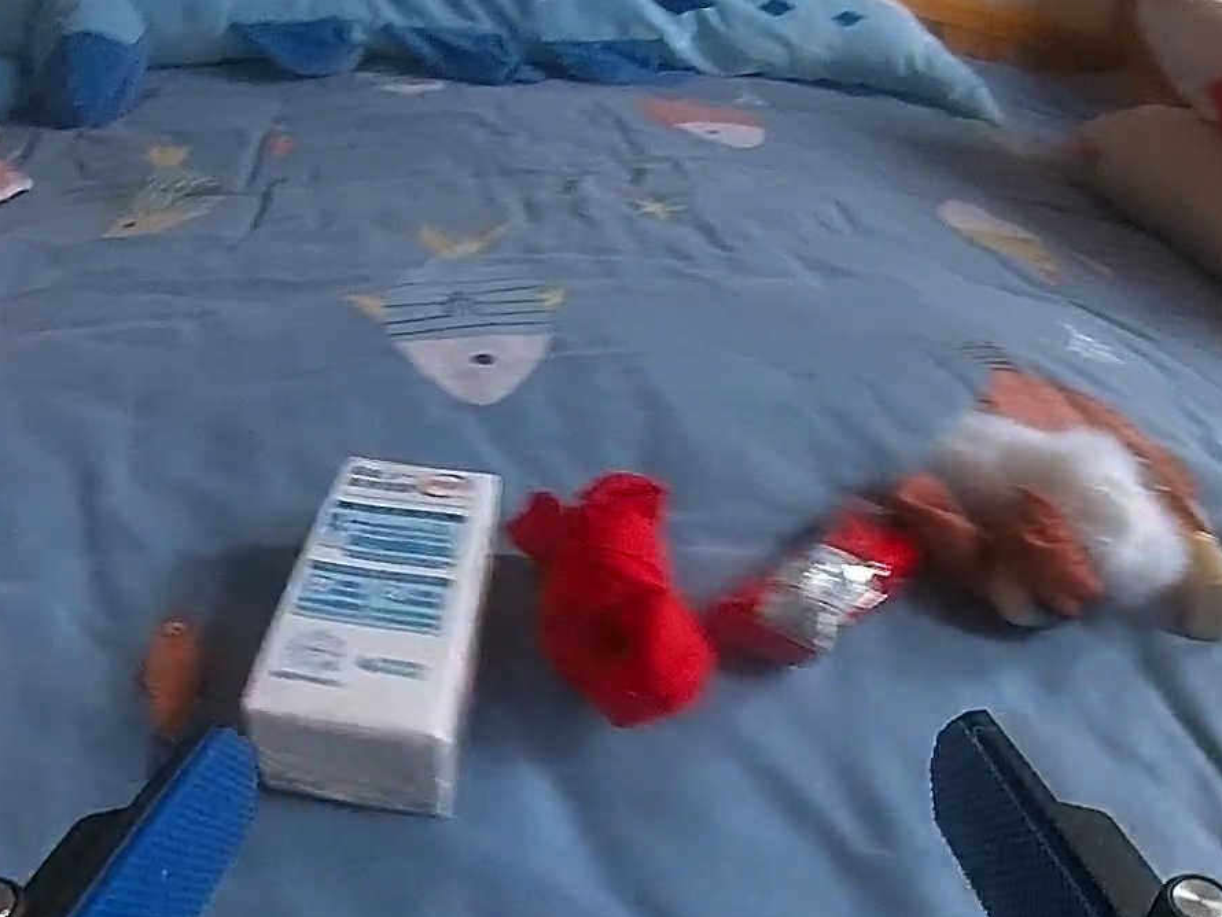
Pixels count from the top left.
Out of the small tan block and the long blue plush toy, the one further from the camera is the long blue plush toy.
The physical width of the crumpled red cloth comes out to 4.3cm.
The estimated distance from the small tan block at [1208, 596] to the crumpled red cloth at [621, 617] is 25.0cm.
